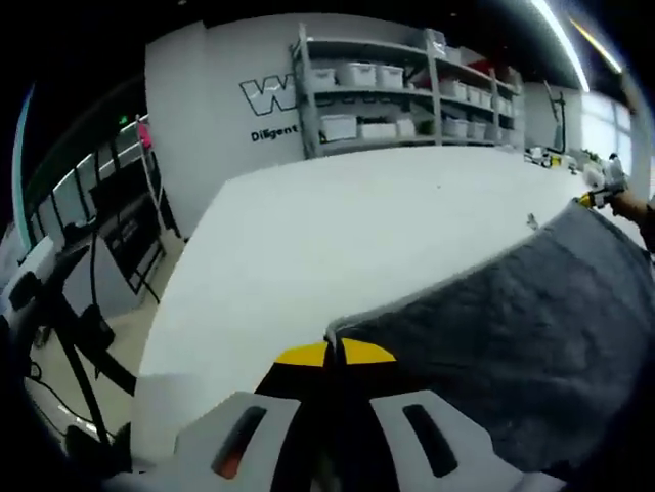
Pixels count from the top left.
In this image, the spot at x=268, y=140 is behind the spot at x=198, y=98 by roughly 66 centimetres.
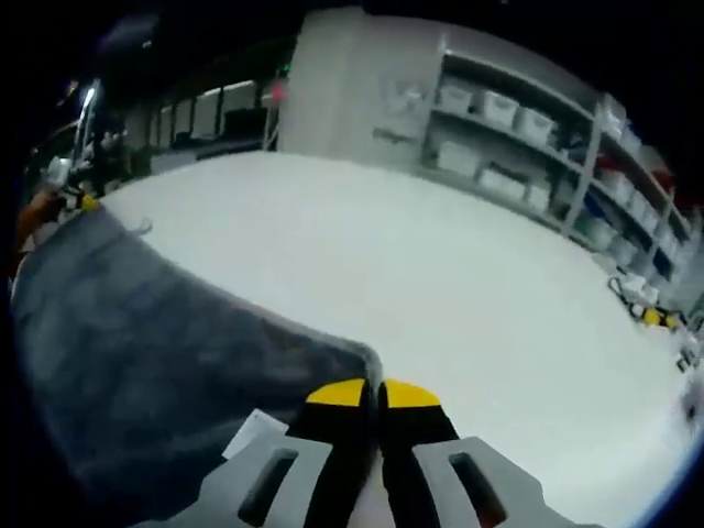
In this image, the spot at x=326, y=140 is behind the spot at x=430, y=459 by roughly 220 centimetres.
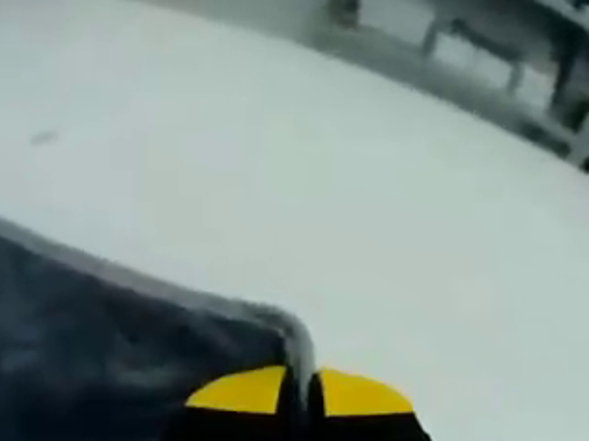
In this image, the spot at x=543, y=230 is behind the spot at x=333, y=402 by roughly 26 centimetres.
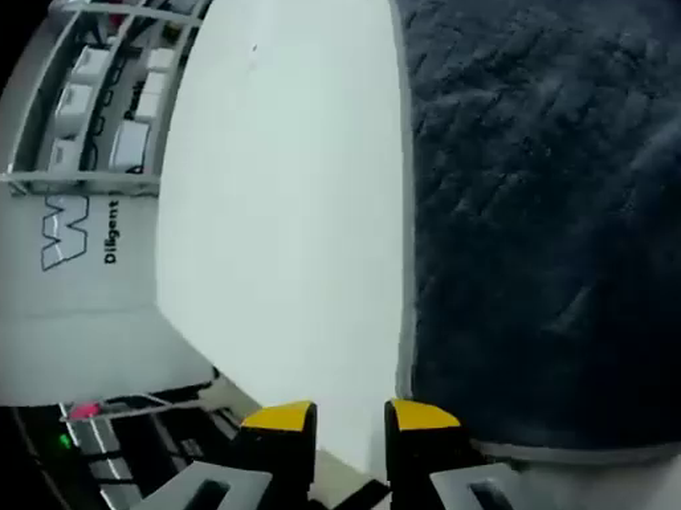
In this image, the spot at x=243, y=229 is behind the spot at x=554, y=319 by roughly 21 centimetres.
